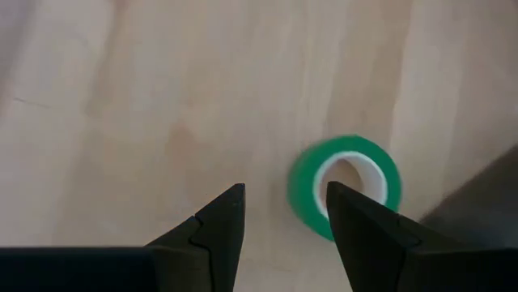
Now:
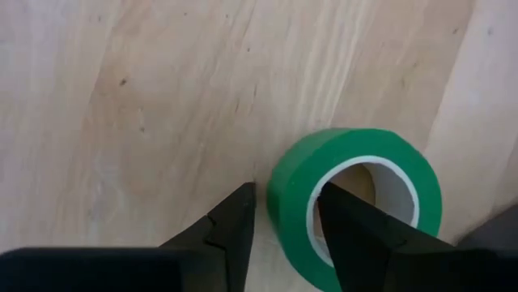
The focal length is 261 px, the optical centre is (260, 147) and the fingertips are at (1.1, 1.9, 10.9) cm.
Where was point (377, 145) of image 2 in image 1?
[351, 144]
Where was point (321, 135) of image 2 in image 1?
[315, 144]
